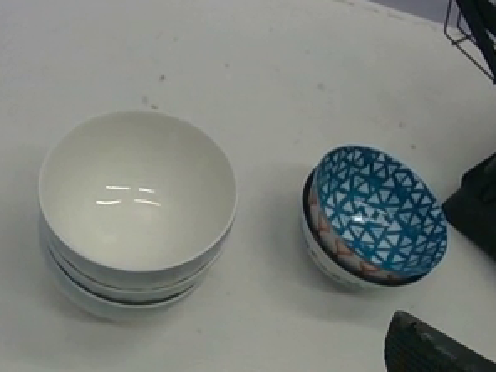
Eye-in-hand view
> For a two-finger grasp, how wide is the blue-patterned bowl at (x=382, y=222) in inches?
4.5
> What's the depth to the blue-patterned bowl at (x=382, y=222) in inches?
21.4
